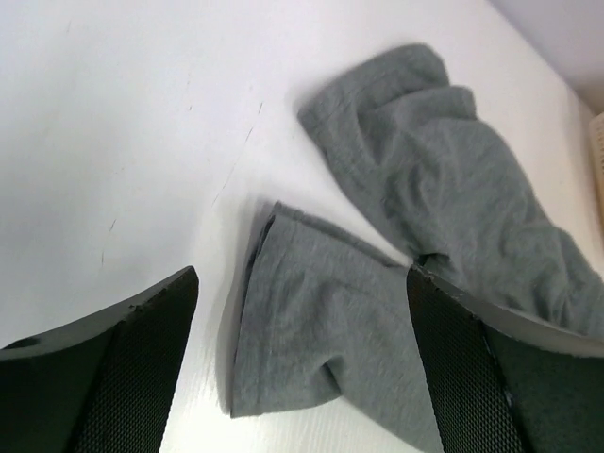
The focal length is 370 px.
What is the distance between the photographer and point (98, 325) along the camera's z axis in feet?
0.291

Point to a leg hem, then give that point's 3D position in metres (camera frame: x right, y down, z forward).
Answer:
(311, 321), at (0.005, 0.057, 0.230)

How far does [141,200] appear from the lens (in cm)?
21.8

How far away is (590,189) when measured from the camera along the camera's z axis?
2.019 feet

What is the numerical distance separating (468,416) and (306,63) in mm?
295

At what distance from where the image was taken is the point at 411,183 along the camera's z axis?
310 millimetres

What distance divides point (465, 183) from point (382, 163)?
10.6cm

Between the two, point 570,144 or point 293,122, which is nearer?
point 293,122

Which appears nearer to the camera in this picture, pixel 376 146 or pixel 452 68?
pixel 376 146

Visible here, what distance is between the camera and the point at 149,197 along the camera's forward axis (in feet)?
0.725

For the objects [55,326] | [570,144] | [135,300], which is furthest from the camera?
[570,144]

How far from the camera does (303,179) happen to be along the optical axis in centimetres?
29.0

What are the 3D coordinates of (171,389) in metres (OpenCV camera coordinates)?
(-0.043, 0.053, 0.121)

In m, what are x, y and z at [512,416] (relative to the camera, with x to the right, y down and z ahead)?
(0.043, 0.038, 0.075)

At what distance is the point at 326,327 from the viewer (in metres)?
0.229

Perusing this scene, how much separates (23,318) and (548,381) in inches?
8.25

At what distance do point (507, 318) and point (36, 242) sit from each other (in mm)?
207

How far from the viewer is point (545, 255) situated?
0.426 metres
